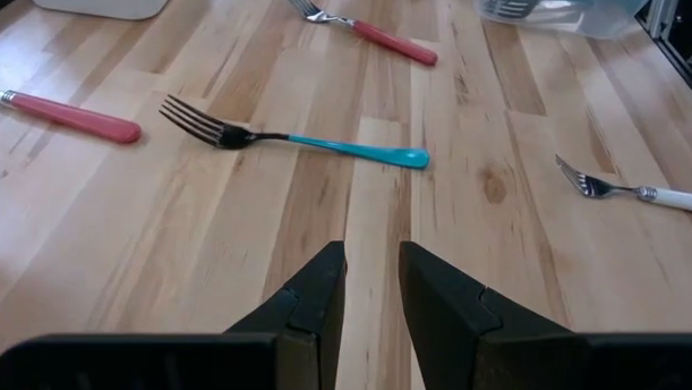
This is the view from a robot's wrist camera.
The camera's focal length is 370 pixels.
Find the distance between the spot at pixel (446, 135) and the camera. Answer in m. Format: JSON

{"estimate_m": 0.312}

What's the depth of the spot at pixel (640, 312) in this frame? Answer in m. Format: JSON

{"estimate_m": 0.230}

I'd like the distance from the camera to the spot at pixel (569, 18). Answer in m. Format: JSON

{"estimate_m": 0.446}

How far apart, point to point, are the spot at pixel (446, 135) and the spot at pixel (569, 18)? Answer in m. Format: JSON

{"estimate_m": 0.283}

The spot at pixel (594, 206) and the spot at pixel (676, 302): which one is nearer to the camera? Format: JSON

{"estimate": "spot at pixel (676, 302)"}

Estimate, in the real 3D scene, the distance from the spot at pixel (594, 206) to the spot at pixel (288, 112). Answer in m. Format: JSON

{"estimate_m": 0.252}

The spot at pixel (676, 302) from the spot at pixel (640, 312), distance? Answer in m. Format: JSON

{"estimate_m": 0.031}

